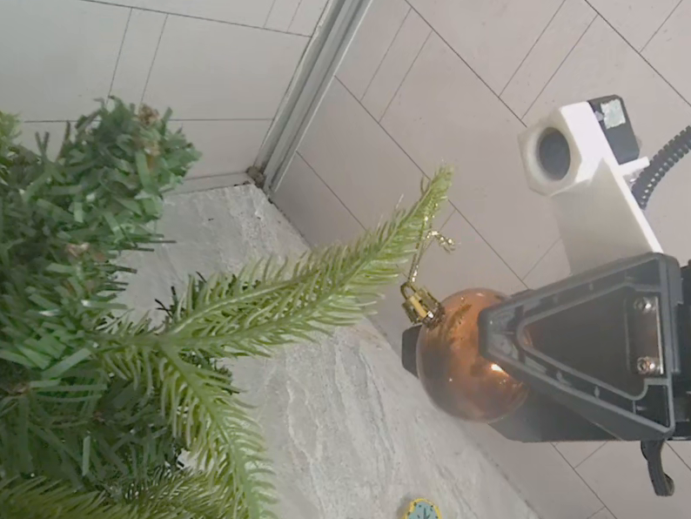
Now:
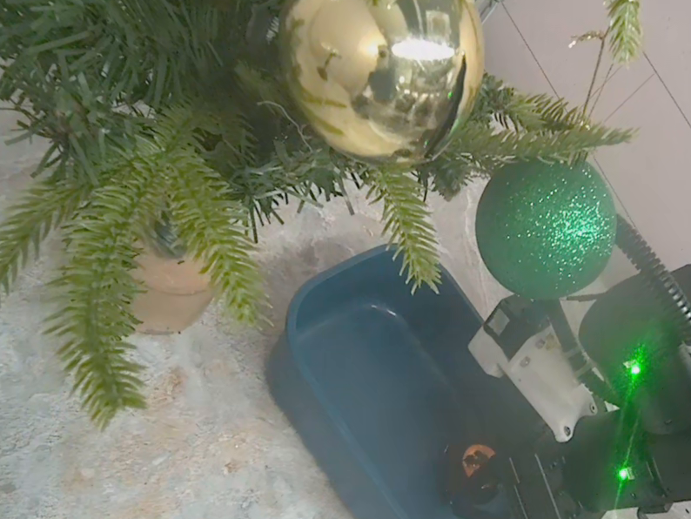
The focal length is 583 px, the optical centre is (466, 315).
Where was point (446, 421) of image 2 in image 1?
out of view
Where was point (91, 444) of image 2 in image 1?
out of view
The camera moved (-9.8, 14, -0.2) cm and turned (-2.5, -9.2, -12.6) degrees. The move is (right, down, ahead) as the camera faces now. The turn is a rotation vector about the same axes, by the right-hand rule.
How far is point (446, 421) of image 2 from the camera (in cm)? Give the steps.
In image 1: out of view, so can't triangulate
Estimated depth ≈ 47.6 cm
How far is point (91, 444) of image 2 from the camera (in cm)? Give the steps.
In image 1: out of view, so can't triangulate
Estimated depth ≈ 31.6 cm
